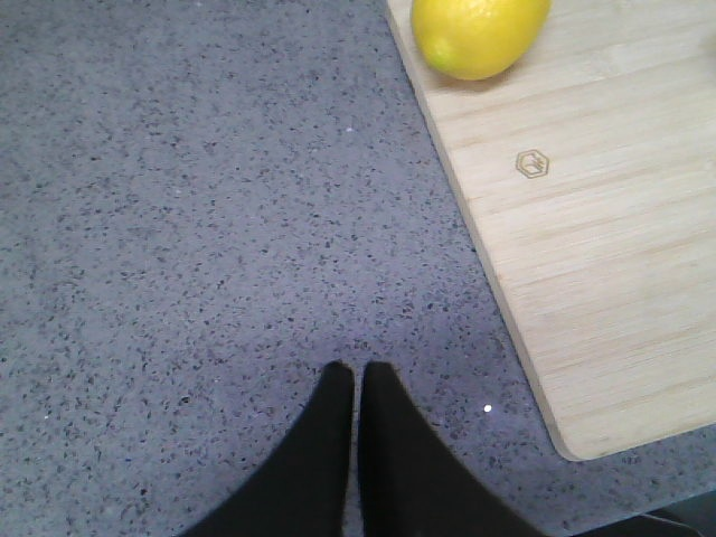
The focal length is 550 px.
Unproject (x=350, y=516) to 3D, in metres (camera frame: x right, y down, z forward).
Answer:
(-0.003, 0.117, 0.241)

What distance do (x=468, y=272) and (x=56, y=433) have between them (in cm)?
21.0

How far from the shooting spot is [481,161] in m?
0.29

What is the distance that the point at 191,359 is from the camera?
26.8cm

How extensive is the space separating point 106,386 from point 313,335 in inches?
3.94

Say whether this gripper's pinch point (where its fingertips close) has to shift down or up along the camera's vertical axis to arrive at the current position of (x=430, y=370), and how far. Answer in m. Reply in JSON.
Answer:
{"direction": "down", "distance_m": 0.027}

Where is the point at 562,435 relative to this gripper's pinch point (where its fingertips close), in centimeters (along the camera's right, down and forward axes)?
(8.7, 4.8, 12.1)

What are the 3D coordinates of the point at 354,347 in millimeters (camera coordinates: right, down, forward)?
(-2, 50, 269)

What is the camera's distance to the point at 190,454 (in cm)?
25.2

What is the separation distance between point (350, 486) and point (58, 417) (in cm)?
21.3

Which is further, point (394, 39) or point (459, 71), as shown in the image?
point (394, 39)

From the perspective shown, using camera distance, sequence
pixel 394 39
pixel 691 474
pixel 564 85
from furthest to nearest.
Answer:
1. pixel 394 39
2. pixel 564 85
3. pixel 691 474

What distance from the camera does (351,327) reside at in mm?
273

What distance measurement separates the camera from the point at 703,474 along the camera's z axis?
0.798ft

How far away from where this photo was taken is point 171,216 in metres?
0.30

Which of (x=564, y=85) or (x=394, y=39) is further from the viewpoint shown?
(x=394, y=39)

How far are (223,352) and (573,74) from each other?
0.24 meters

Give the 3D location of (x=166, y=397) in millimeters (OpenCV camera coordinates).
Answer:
(-91, 71, 261)

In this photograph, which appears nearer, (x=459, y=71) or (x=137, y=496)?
(x=137, y=496)

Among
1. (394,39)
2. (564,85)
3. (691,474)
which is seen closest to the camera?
(691,474)

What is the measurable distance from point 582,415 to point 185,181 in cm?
23.0

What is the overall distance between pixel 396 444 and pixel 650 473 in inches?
8.49

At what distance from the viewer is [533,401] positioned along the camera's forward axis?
0.26m

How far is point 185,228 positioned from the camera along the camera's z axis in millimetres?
295

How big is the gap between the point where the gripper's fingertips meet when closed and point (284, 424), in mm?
152

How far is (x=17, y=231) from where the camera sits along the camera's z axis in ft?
0.97

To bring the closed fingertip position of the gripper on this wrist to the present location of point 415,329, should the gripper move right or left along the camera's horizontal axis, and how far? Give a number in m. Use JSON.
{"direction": "right", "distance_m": 0.029}
